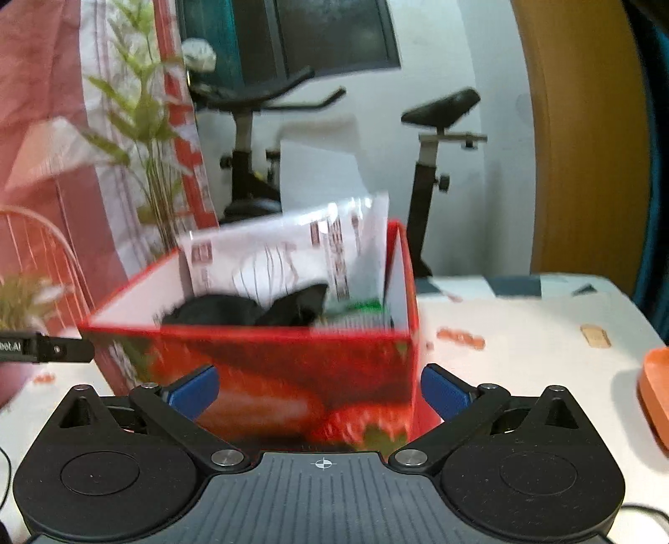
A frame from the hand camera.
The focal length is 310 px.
<question>Find the distance between the spot at pixel <425, 107> and the camera. (in cm) Answer in a sentence.</question>
<answer>As far as I can tell, the spot at pixel <425, 107> is 69.3 cm from the camera.</answer>
<question>Compute the norm of the vector from the spot at pixel <180, 309> to the spot at pixel <56, 322>. (in cm) Answer in a sentence.</question>
<answer>Measured in 3D, the distance from the spot at pixel <180, 309> to the spot at pixel <56, 322> is 33.8 cm.</answer>
<question>What's the range from the camera to the spot at pixel <318, 382>, in cm? Answer in a sentence.</question>
<answer>The camera sees the spot at pixel <318, 382> at a depth of 18.7 cm.</answer>
<question>Which one is deeper in the image, the spot at pixel <504, 143> or the spot at pixel <56, 322>? Answer in a sentence.</question>
<answer>Between the spot at pixel <56, 322> and the spot at pixel <504, 143>, the greater distance from the camera belongs to the spot at pixel <504, 143>.</answer>
<question>Who is nearer to the camera, the spot at pixel <71, 230> or the spot at pixel <178, 50>? Answer in a sentence.</question>
<answer>Between the spot at pixel <71, 230> and the spot at pixel <178, 50>, the lens is nearest to the spot at pixel <71, 230>.</answer>
<question>distance from camera to the spot at pixel <180, 309>, in cm? Answer in a sentence.</question>
<answer>The depth of the spot at pixel <180, 309> is 34.7 cm.</answer>
